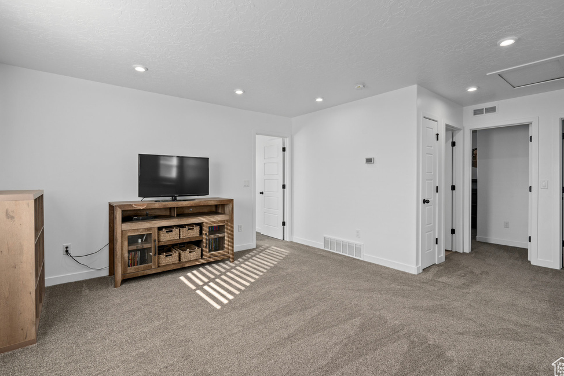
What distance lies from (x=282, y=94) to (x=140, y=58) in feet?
6.13

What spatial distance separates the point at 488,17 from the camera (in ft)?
6.78

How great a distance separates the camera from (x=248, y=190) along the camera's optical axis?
16.1 feet

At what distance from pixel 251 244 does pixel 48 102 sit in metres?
3.41

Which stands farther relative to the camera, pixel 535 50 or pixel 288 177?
pixel 288 177

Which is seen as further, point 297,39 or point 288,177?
point 288,177

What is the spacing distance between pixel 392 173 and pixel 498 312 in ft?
6.29

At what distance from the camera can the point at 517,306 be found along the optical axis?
269cm

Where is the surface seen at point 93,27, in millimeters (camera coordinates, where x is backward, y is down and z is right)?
(-2196, -1289, -1513)

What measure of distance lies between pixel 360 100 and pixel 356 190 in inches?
54.3

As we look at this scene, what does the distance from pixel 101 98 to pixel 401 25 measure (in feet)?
11.4

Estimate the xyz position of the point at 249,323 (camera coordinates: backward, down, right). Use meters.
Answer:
(-2.38, 1.16, -0.28)

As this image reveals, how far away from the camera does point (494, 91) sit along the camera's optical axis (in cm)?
381

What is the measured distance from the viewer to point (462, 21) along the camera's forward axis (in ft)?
6.94

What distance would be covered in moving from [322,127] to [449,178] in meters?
2.31

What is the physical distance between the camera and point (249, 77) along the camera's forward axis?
3.32 meters

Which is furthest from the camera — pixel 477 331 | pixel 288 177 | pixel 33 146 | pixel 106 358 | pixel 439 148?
pixel 288 177

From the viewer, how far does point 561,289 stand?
10.2ft

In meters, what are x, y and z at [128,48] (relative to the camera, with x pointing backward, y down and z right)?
(-2.56, -1.30, -1.43)

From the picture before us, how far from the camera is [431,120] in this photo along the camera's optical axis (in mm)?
3874

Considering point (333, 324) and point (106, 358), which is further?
point (333, 324)

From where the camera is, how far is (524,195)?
4.91 metres

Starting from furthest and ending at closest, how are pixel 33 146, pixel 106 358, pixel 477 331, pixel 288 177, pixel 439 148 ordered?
pixel 288 177, pixel 439 148, pixel 33 146, pixel 477 331, pixel 106 358
